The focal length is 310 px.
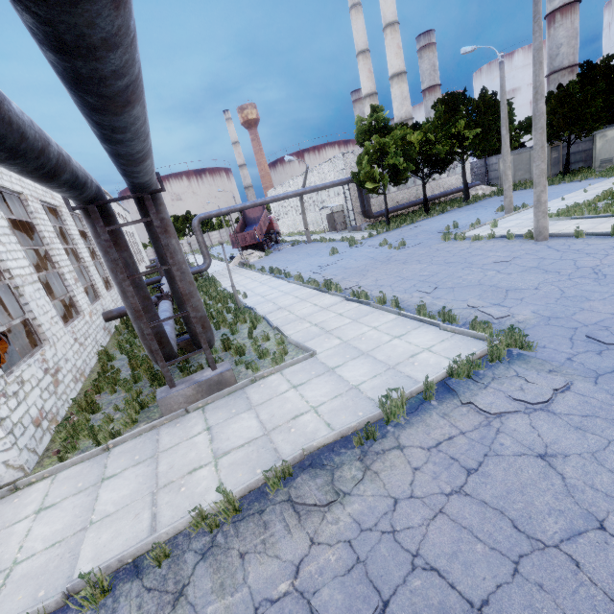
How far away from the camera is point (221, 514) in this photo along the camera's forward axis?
4.37 m

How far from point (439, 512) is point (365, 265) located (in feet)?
45.8

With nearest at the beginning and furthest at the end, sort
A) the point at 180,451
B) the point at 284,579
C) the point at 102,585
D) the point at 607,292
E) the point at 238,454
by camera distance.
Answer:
the point at 284,579 < the point at 102,585 < the point at 238,454 < the point at 180,451 < the point at 607,292

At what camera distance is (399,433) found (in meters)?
4.95

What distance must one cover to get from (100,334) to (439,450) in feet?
50.6

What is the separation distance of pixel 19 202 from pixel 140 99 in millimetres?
13682

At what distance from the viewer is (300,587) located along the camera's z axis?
3281 mm

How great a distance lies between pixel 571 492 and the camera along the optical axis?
137 inches

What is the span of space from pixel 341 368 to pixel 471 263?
8311mm

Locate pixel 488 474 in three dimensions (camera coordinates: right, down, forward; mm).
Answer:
(2327, 2143, 3930)

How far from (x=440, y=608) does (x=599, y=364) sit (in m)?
4.84

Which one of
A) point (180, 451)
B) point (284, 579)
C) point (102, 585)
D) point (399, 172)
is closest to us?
point (284, 579)

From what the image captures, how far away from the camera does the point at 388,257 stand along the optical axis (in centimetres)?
1703

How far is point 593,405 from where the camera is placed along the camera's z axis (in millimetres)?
4512

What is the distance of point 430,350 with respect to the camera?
7016mm

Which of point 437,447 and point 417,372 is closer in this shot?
point 437,447

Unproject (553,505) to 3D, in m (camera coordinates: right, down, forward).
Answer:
(2.74, 2.20, 3.41)

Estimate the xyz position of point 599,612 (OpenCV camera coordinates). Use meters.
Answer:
(2.44, 2.56, 2.57)

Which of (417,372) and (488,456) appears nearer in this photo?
(488,456)

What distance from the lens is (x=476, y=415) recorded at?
4883 mm

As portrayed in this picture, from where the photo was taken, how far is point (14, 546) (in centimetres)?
477

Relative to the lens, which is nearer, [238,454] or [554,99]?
[238,454]

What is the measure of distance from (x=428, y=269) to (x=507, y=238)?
459cm
